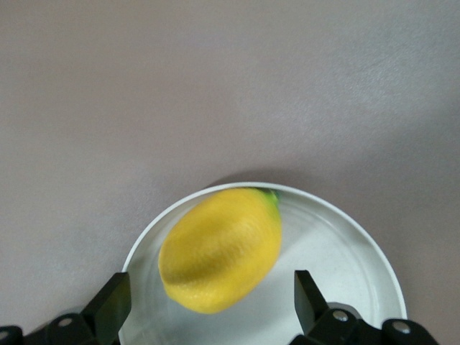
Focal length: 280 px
> Are my fingertips within 0.016 m of the lemon near (221, 249)?
No.
